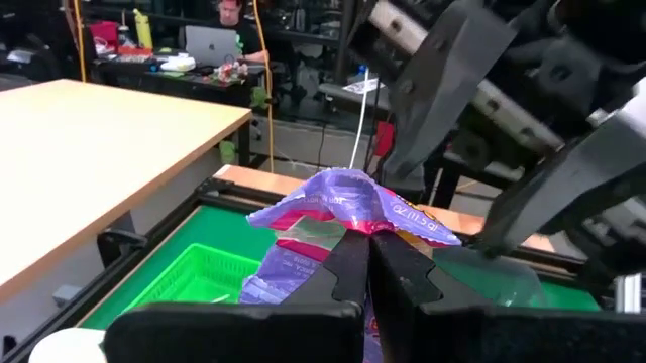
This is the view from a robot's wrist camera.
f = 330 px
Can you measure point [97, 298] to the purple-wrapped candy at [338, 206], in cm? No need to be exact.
47 centimeters
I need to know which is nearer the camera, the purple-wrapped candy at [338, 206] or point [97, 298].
the purple-wrapped candy at [338, 206]
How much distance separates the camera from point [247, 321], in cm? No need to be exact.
4 centimeters
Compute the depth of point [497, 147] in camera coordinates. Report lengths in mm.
166 millimeters
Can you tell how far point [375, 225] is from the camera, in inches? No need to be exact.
4 inches
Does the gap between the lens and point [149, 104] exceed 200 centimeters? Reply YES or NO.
NO
